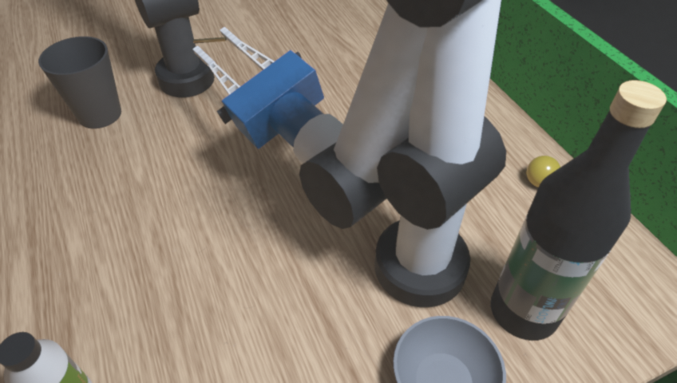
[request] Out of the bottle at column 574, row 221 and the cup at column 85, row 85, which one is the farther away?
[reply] It's the cup.
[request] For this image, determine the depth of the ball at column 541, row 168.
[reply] The depth is 677 mm.
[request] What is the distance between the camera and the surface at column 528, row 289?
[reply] Its depth is about 504 mm.
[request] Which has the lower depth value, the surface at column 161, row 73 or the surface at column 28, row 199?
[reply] The surface at column 28, row 199 is closer.
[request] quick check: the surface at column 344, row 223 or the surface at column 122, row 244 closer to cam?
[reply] I'd say the surface at column 344, row 223.
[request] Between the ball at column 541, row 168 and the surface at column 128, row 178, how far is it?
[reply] Close to 547 mm.
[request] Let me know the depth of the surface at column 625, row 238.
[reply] It's 651 mm away.
